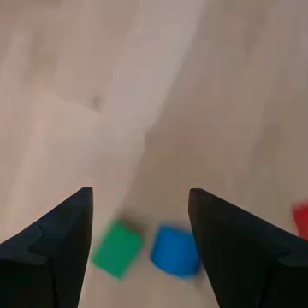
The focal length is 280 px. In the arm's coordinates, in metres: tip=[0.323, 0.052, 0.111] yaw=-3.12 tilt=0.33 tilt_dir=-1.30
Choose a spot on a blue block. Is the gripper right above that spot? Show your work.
Blue block: pixel (175, 251)
Spot straight below the gripper: (140, 176)
Error right in the image ≈ 0.026 m
Error up in the image ≈ -0.054 m
Image right, in the arm's axes = (cos(yaw), sin(yaw)) = (cos(-3.12), sin(-3.12)) = (-1.000, -0.022)
Image up, in the arm's axes = (-sin(yaw), cos(yaw)) = (0.022, -1.000)
Move = error right × image right + error up × image up = 0.026 × (-1.000, -0.022) + (-0.054) × (0.022, -1.000) = (-0.027, 0.053) m
Goal = tip + move = (0.323, 0.052) + (-0.027, 0.053) = (0.296, 0.105) m
Distance to move = √((-0.027)² + 0.053²) = 0.059 m
Lined up (within 0.02 m)? 0.059 ≥ 0.02, so no
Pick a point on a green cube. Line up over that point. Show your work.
Green cube: pixel (117, 248)
Spot straight below the gripper: (140, 176)
Error right in the image ≈ -0.017 m
Error up in the image ≈ -0.053 m
Image right, in the arm's axes = (cos(yaw), sin(yaw)) = (cos(-3.12), sin(-3.12)) = (-1.000, -0.022)
Image up, in the arm's axes = (-sin(yaw), cos(yaw)) = (0.022, -1.000)
Move = error right × image right + error up × image up = -0.017 × (-1.000, -0.022) + (-0.053) × (0.022, -1.000) = (0.016, 0.053) m
Goal = tip + move = (0.323, 0.052) + (0.016, 0.053) = (0.339, 0.105) m
Distance to move = √(0.016² + 0.053²) = 0.055 m
Lined up already (within 0.02 m)? 0.055 ≥ 0.02, so no
